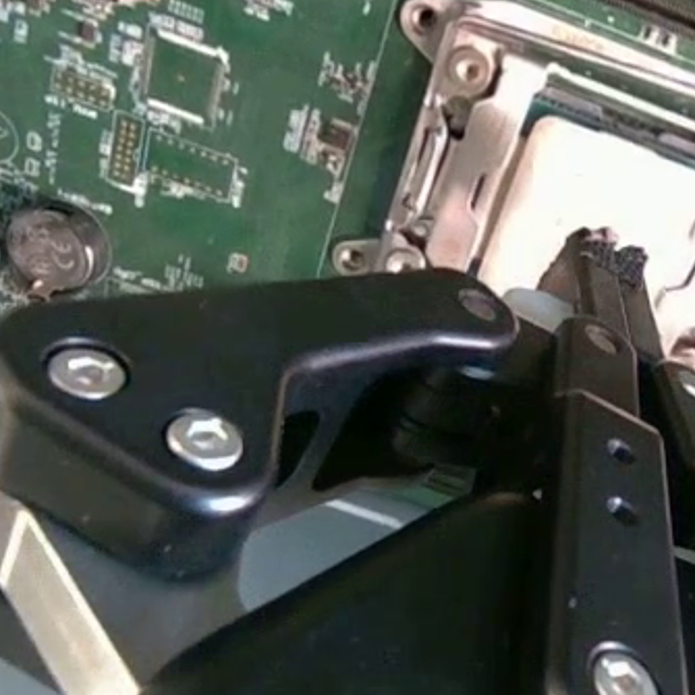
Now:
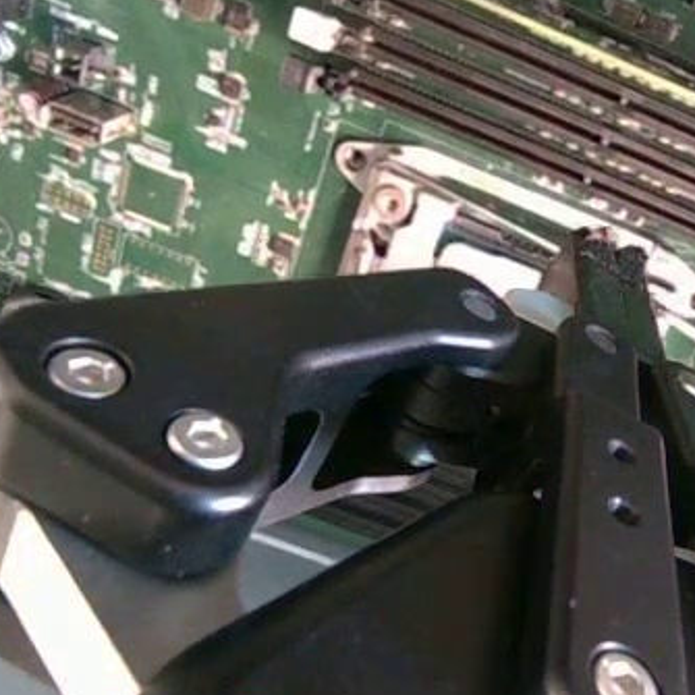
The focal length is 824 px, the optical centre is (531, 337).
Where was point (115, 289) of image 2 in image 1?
[139, 202]
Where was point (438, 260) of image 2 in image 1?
[526, 140]
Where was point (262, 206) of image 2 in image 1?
[313, 86]
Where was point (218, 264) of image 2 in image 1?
[261, 162]
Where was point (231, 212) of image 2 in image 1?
[275, 96]
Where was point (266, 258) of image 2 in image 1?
[318, 152]
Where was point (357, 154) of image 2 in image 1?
[427, 14]
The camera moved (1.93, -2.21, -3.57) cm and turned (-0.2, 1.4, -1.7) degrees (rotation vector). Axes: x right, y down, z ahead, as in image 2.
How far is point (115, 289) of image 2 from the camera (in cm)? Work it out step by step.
Match in image 1: (139, 202)
Lens distortion: small
Without the rotation = (139, 202) rotated by (0.2, -1.4, 1.7) degrees = (118, 185)
Parallax in y = 185 - 289 = -104 px
Pixels from centre = 185 - 337 = -152 px
Depth = (focal length * move down - pixels from centre * move ahead) / parallax = (824 * (-2.21) - (-152) * (-3.57)) / (-104) = (-1821.04 - 542.64) / (-104) = -2363.68 / (-104) = 22.7 cm
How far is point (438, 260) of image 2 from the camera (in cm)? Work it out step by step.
Match in image 1: (526, 140)
Lens distortion: small
Without the rotation = (526, 140) rotated by (0.2, -1.4, 1.7) degrees = (512, 137)
Parallax in y = 137 - 260 = -123 px
Pixels from centre = 137 - 337 = -200 px
Depth = (focal length * move down - pixels from centre * move ahead) / parallax = (824 * (-2.21) - (-200) * (-3.57)) / (-123) = (-1821.04 - 714) / (-123) = -2535.04 / (-123) = 20.6 cm
